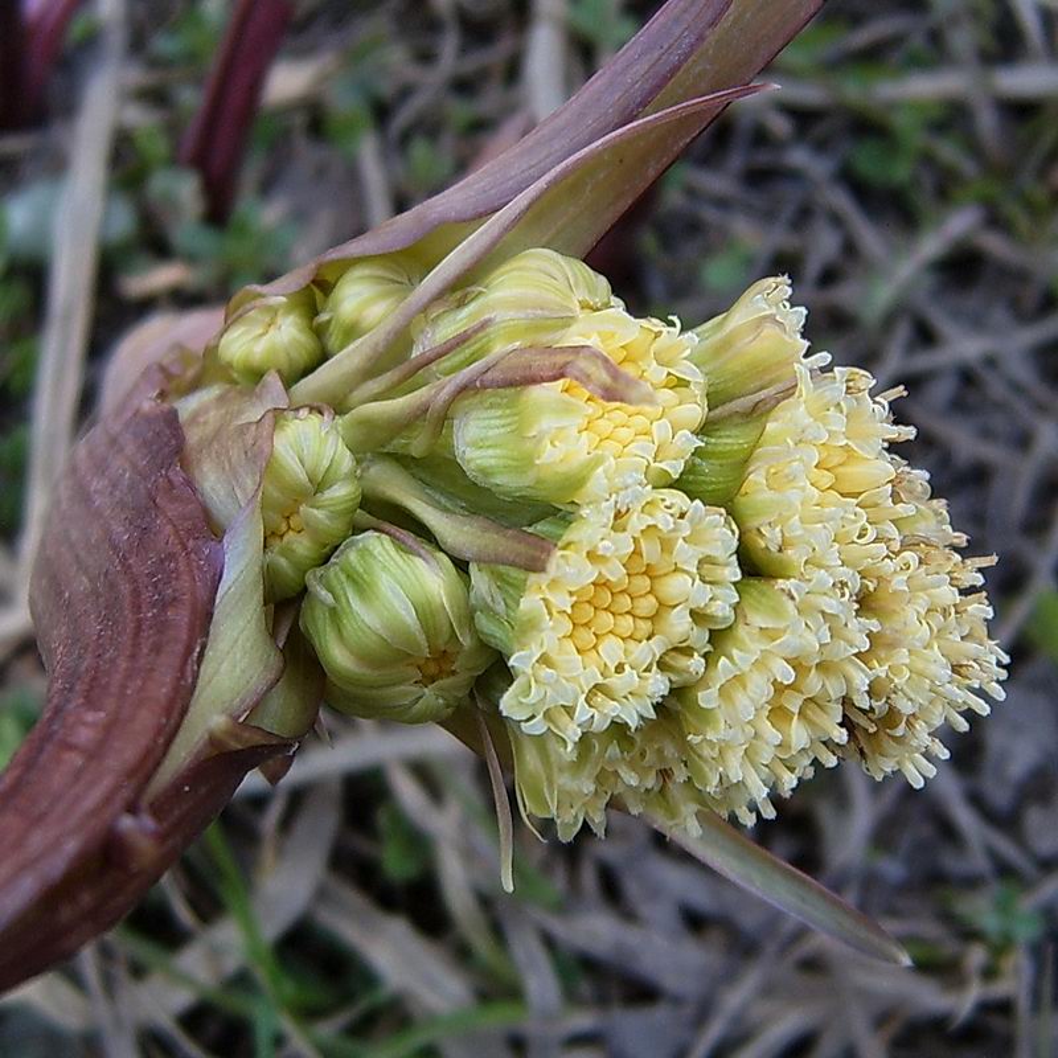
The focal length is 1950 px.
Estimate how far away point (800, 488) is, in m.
0.07
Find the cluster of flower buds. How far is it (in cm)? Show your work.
Pixel: (611, 540)
Endpoints: (214, 376), (997, 693)
Span in pixels = sqrt((997 - 214)**2 + (693 - 376)**2) = 845 px
Real span ~ 2.9 cm
Distance from the camera = focal length * real span / span in pixels = 1950 * 2.9 / 845 = 6.7 cm
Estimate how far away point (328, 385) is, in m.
0.07
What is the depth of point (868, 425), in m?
0.07
